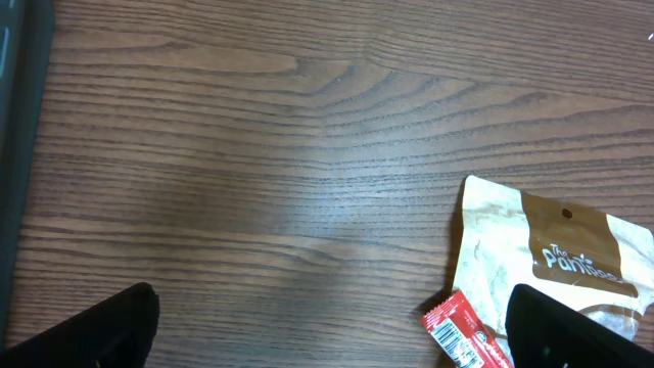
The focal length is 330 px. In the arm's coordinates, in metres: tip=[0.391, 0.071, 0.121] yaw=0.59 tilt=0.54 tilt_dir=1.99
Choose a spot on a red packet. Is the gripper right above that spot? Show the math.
Red packet: pixel (453, 323)
Spot straight below the gripper: (306, 250)
Error right in the picture: about 0.094 m
Error up in the picture: about -0.045 m
Picture right, in the arm's axes = (cos(yaw), sin(yaw)) = (cos(0.59), sin(0.59)) = (0.831, 0.556)
Picture up, in the arm's axes = (-sin(yaw), cos(yaw)) = (-0.556, 0.831)
Move = error right * picture right + error up * picture up = 0.094 * (0.831, 0.556) + (-0.045) * (-0.556, 0.831) = (0.103, 0.015) m
New position = tip + move = (0.391, 0.071) + (0.103, 0.015) = (0.494, 0.086) m
Distance to move = sqrt(0.103^2 + 0.015^2) = 0.104 m
Lined up (within 0.02 m)? 0.104 >= 0.02, so no
